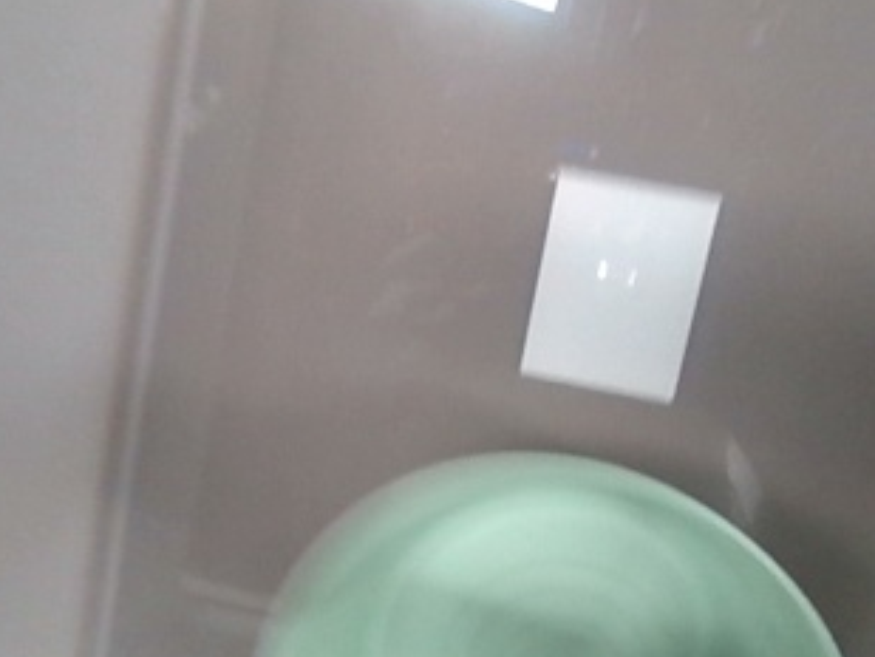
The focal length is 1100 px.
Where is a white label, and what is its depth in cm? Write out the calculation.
Pixel: (624, 259)
Opposite edges: (599, 390), (640, 182)
Apparent span = sqrt((640 - 599)**2 + (390 - 182)**2) = 212 px
Actual span ~ 4.7 cm
Depth = focal length * actual span / apparent span = 1100 * 4.7 / 212 = 24.4 cm
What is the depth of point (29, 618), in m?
0.254
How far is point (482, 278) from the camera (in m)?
0.246
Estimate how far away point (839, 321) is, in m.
0.237
